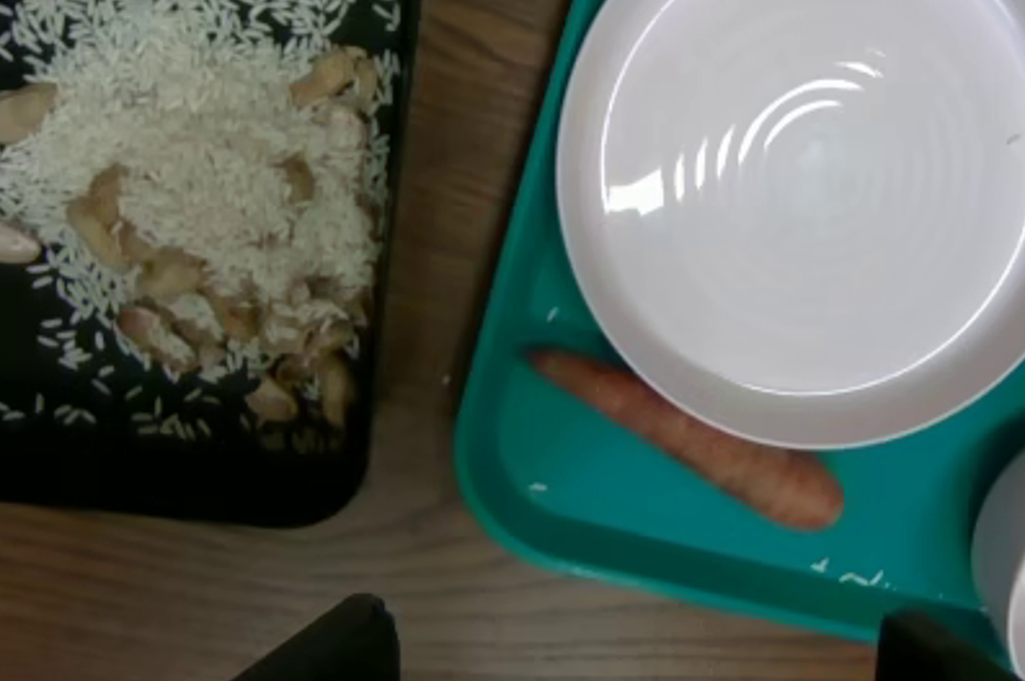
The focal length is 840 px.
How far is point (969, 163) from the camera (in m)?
0.293
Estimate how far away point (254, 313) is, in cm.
26.9
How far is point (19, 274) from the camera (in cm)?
26.4
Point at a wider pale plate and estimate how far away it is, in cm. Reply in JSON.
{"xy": [835, 132], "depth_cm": 28.6}
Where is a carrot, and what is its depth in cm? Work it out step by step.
Location: (778, 481)
Endpoints: (543, 376), (840, 508)
Size in the image = √((840 - 543)² + (508 - 376)²) = 325 px
True size ≈ 11.4 cm
Depth = focal length · true size / size in the image = 840 · 11.4 / 325 = 29.5 cm
